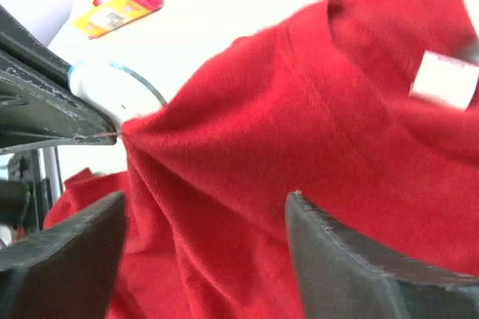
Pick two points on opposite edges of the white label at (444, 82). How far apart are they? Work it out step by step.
Real size ≈ 2.8 cm
Opposite edges: (438, 103), (452, 58)
Size in pixels = √((452 - 438)² + (103 - 58)²) = 47 px
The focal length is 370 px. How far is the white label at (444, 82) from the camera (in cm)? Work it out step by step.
Distance from the camera = focal length × real size / size in pixels = 370 × 2.8 / 47 = 22.0 cm
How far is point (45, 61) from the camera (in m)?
0.140
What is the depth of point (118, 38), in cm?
46.2
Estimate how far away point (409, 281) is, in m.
0.061
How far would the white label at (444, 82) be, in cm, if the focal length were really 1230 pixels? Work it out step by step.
Distance from the camera = focal length × real size / size in pixels = 1230 × 2.8 / 47 = 73.3 cm
